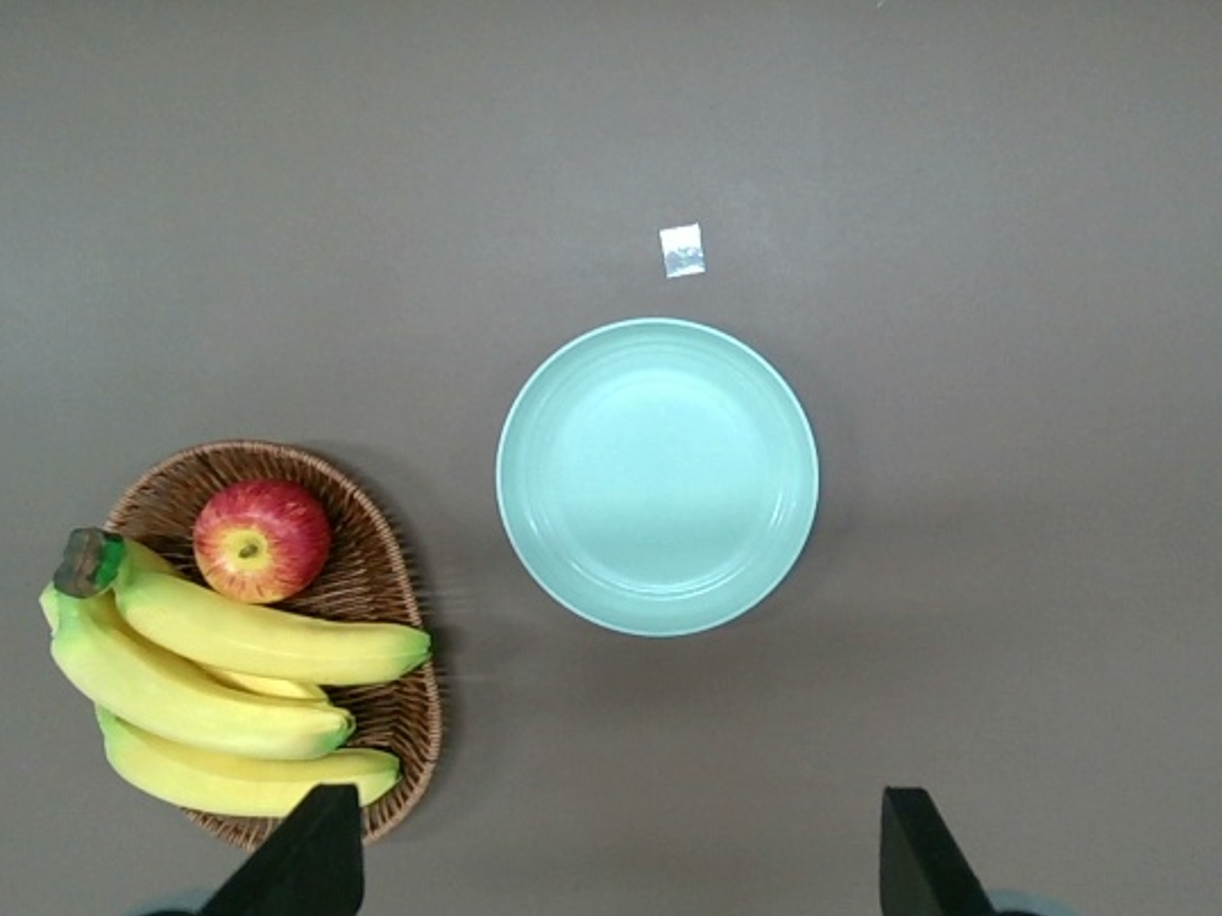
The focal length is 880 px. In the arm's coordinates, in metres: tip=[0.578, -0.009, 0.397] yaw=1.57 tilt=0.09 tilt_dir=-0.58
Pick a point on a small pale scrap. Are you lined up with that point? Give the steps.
Small pale scrap: at (681, 241)
Going straight down, the gripper lands at: (694, 468)
Error right in the image ≈ -0.006 m
Error up in the image ≈ 0.141 m
Image right, in the arm's axes = (cos(yaw), sin(yaw)) = (cos(1.57), sin(1.57)) = (0.001, 1.000)
Image up, in the arm's axes = (-sin(yaw), cos(yaw)) = (-1.000, 0.001)
Move = error right × image right + error up × image up = -0.006 × (0.001, 1.000) + 0.141 × (-1.000, 0.001) = (-0.141, -0.006) m
Goal = tip + move = (0.578, -0.009) + (-0.141, -0.006) = (0.437, -0.015) m
Length of the move = √((-0.141)² + (-0.006)²) = 0.141 m
Lined up (within 0.02 m)? 0.141 ≥ 0.02, so no
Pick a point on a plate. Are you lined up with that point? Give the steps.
Plate: at (656, 452)
Going straight down, the gripper lands at: (694, 468)
Error right in the image ≈ -0.024 m
Error up in the image ≈ 0.011 m
Image right, in the arm's axes = (cos(yaw), sin(yaw)) = (cos(1.57), sin(1.57)) = (0.001, 1.000)
Image up, in the arm's axes = (-sin(yaw), cos(yaw)) = (-1.000, 0.001)
Move = error right × image right + error up × image up = -0.024 × (0.001, 1.000) + 0.011 × (-1.000, 0.001) = (-0.011, -0.024) m
Goal = tip + move = (0.578, -0.009) + (-0.011, -0.024) = (0.567, -0.033) m
Length of the move = √((-0.011)² + (-0.024)²) = 0.026 m
Lined up (within 0.02 m)? 0.026 ≥ 0.02, so no
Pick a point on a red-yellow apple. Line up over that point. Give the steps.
Red-yellow apple: at (261, 531)
Going straight down, the gripper lands at: (694, 468)
Error right in the image ≈ -0.252 m
Error up in the image ≈ -0.023 m
Image right, in the arm's axes = (cos(yaw), sin(yaw)) = (cos(1.57), sin(1.57)) = (0.001, 1.000)
Image up, in the arm's axes = (-sin(yaw), cos(yaw)) = (-1.000, 0.001)
Move = error right × image right + error up × image up = -0.252 × (0.001, 1.000) + (-0.023) × (-1.000, 0.001) = (0.023, -0.252) m
Goal = tip + move = (0.578, -0.009) + (0.023, -0.252) = (0.601, -0.261) m
Length of the move = √(0.023² + (-0.252)²) = 0.253 m
Lined up already (within 0.02 m)? 0.253 ≥ 0.02, so no
